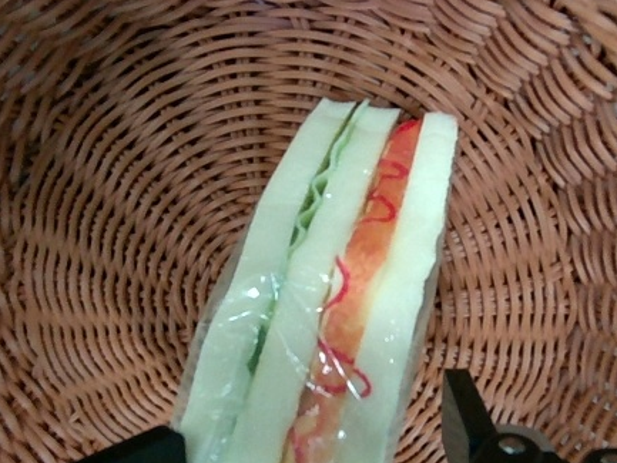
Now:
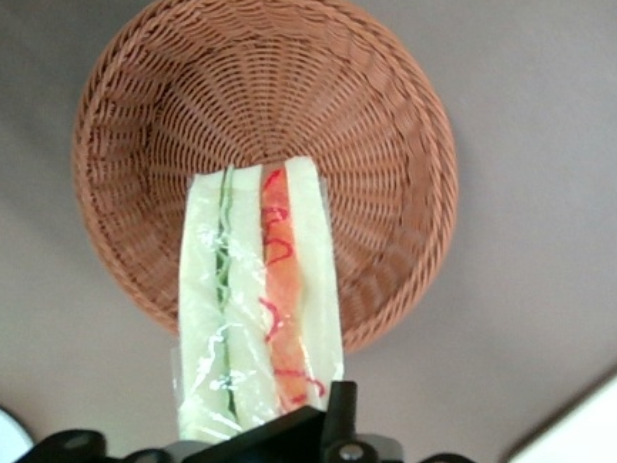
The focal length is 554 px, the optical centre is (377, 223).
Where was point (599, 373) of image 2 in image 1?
out of view
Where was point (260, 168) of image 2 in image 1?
moved
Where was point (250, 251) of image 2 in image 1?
moved
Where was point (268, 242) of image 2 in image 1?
moved
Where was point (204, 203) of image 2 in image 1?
moved
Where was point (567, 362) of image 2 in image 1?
out of view
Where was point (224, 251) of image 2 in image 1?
moved
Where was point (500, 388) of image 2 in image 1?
out of view
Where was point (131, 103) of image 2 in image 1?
out of view
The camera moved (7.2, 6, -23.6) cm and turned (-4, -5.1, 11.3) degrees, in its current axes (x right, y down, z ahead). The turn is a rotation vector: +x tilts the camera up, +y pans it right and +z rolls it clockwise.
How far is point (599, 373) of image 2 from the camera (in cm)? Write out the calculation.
Same point in image 1: out of view, so can't triangulate
Depth ≈ 48.2 cm
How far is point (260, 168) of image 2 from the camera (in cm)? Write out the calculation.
Same point in image 1: it moved, so can't triangulate
Depth ≈ 17.4 cm
